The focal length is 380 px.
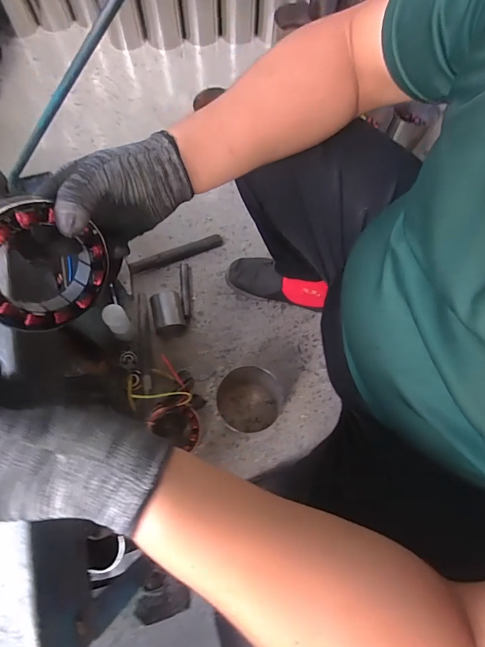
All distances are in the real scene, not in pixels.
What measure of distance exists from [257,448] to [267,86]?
659 mm

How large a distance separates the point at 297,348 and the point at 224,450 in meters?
0.280

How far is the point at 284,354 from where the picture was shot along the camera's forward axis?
2.850 feet

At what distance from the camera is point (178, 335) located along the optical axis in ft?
2.893

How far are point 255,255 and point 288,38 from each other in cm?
58.7

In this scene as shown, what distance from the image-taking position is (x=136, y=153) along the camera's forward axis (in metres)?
0.336

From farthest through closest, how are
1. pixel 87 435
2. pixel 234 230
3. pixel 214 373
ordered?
pixel 234 230 → pixel 214 373 → pixel 87 435

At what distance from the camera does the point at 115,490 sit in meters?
0.207

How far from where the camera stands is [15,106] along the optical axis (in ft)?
3.876

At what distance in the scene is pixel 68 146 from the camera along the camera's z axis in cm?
108.3

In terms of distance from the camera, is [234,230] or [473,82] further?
[234,230]

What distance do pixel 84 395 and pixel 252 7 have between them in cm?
122.8

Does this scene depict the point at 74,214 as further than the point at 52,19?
No

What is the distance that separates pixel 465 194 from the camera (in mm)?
265

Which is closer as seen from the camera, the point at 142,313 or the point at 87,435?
the point at 87,435

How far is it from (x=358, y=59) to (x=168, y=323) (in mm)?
590

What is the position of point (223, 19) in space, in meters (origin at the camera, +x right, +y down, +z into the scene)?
(-0.064, -1.002, 1.237)

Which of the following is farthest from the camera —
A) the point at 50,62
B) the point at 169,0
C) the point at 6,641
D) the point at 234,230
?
the point at 50,62

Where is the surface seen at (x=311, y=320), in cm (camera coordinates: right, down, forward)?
(16.6, -0.8, 90.1)

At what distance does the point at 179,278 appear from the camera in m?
0.938

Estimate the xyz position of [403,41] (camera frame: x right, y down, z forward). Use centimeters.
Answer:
(13.6, -24.0, 31.8)

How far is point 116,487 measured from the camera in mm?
207

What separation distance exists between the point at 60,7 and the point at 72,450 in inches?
62.87
